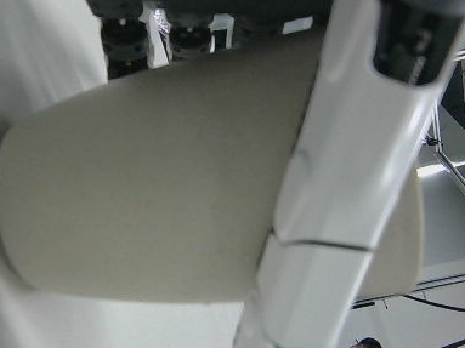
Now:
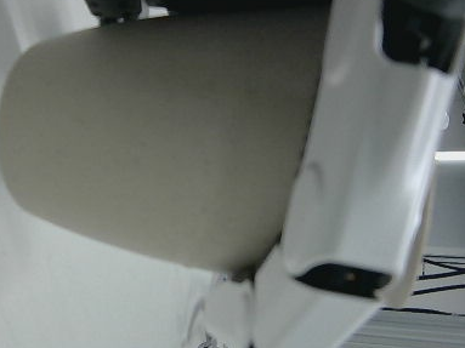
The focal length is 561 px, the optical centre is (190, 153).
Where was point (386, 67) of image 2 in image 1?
moved
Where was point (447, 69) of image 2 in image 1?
on the gripper
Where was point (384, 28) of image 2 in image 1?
on the gripper
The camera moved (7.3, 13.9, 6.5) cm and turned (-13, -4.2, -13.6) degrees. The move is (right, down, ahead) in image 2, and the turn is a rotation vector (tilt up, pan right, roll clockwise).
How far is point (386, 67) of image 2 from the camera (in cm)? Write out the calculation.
Match in image 1: it moved, so can't triangulate
Estimated depth ≈ 7.4 cm
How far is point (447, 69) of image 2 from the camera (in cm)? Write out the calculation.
Match in image 1: it moves with the camera, so can't triangulate
Estimated depth ≈ 7.5 cm
